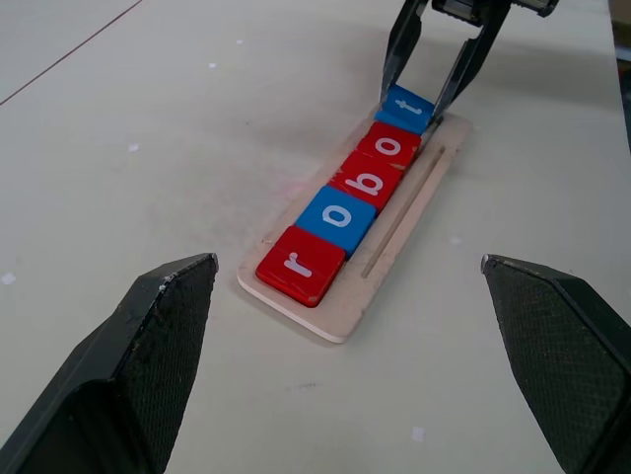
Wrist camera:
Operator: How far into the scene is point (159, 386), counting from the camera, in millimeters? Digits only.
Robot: 69
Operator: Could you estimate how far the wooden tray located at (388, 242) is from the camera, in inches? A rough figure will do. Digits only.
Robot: 8
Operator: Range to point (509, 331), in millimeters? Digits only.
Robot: 89
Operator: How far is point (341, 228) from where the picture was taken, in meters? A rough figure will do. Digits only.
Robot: 0.19
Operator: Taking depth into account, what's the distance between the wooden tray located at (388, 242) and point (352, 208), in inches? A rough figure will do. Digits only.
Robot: 1
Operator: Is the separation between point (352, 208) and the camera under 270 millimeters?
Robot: yes
